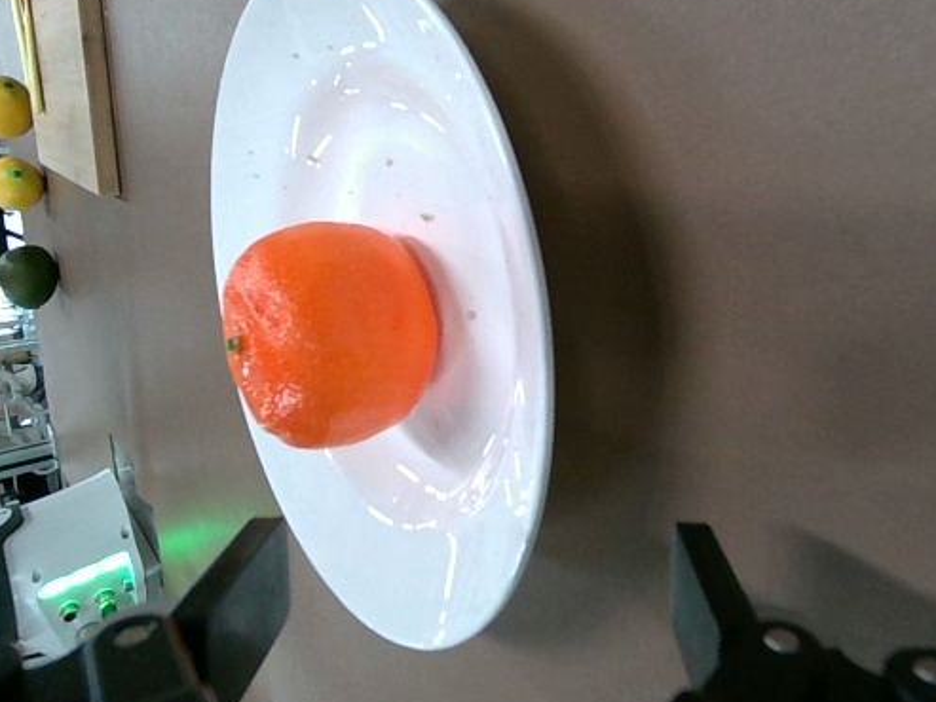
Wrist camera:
Prompt: The orange seen at (329,317), left or right of the fingertips, and how much?
Response: left: 4.9 cm

Prompt: Please estimate the fingertips' distance from the plate seen at (359,114).
Response: 16.3 cm

Prompt: What advance is still needed to bring the fingertips level with the orange seen at (329,317)?
Response: 5.9 cm

